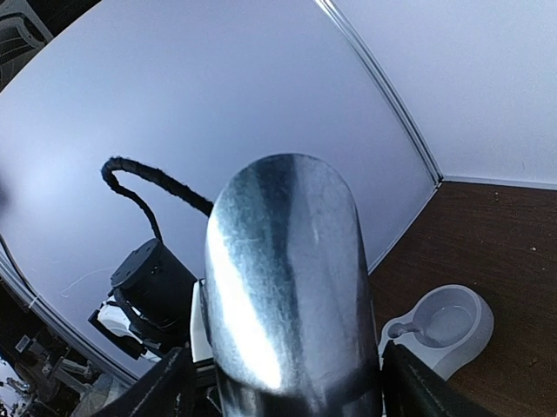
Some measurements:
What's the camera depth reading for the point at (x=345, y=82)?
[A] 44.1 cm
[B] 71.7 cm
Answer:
[B]
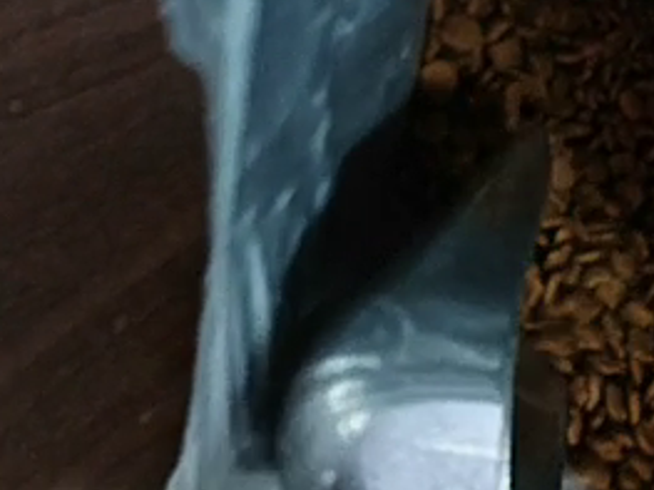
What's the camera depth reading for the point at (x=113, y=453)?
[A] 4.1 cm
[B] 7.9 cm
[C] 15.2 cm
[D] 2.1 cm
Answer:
[C]
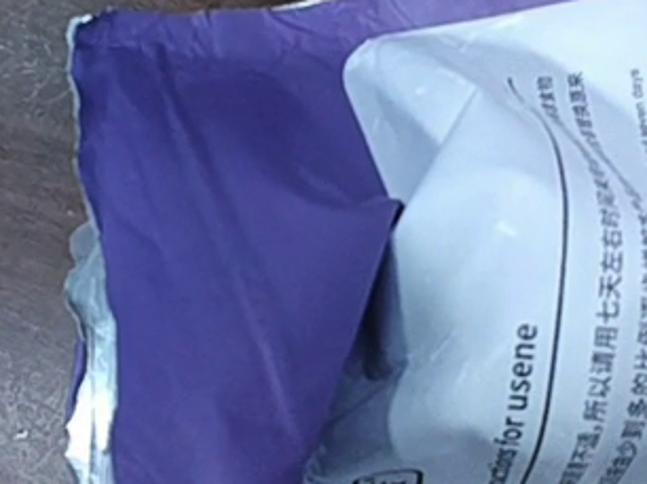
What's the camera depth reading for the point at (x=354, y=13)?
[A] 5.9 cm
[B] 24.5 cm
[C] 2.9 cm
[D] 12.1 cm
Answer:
[D]
